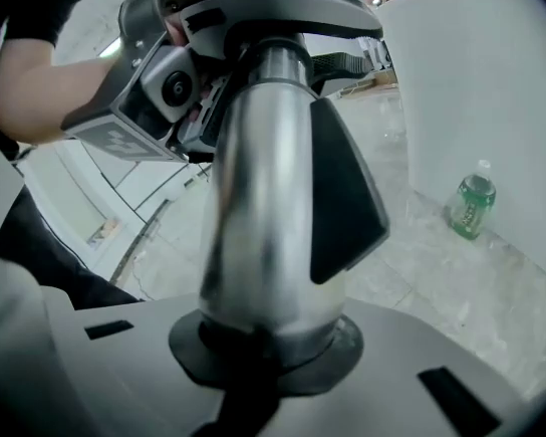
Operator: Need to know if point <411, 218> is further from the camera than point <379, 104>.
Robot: No
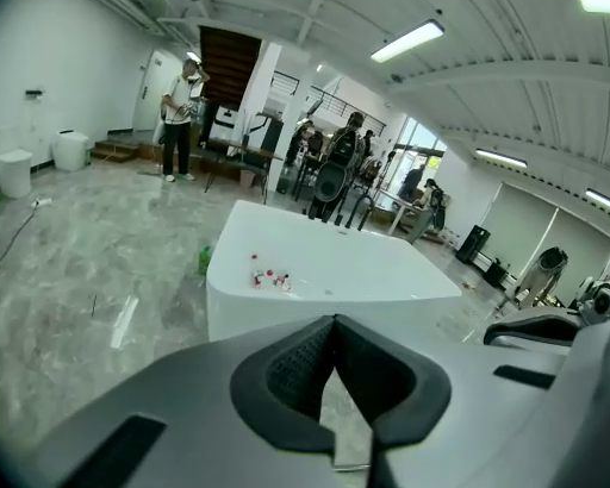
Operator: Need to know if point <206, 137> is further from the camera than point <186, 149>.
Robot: Yes
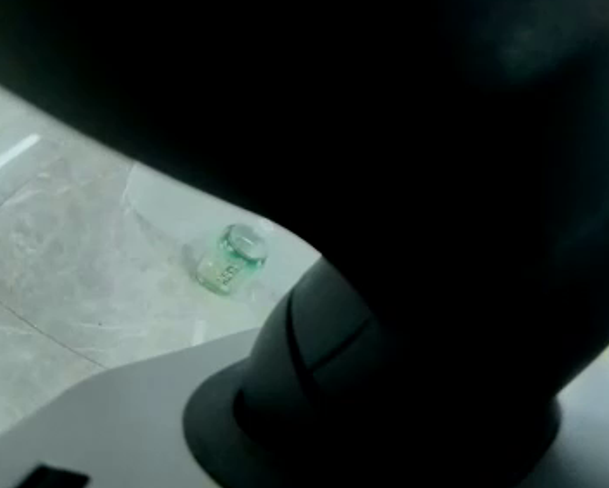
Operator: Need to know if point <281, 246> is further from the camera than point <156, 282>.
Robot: Yes
